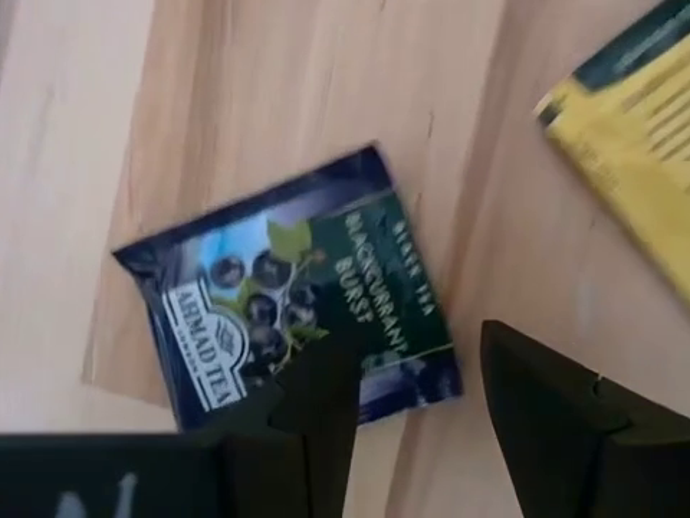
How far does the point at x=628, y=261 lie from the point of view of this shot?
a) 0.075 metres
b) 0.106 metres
b) 0.106 metres

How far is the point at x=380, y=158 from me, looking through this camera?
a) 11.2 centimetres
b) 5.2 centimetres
a) 11.2 centimetres

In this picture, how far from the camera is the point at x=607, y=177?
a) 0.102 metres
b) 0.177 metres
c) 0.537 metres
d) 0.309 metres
a) 0.102 metres

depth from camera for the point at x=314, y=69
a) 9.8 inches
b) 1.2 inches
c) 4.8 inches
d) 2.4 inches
c) 4.8 inches

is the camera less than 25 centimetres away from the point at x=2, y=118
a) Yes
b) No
a) Yes

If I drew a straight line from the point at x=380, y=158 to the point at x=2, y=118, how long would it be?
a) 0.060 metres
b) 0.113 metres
b) 0.113 metres

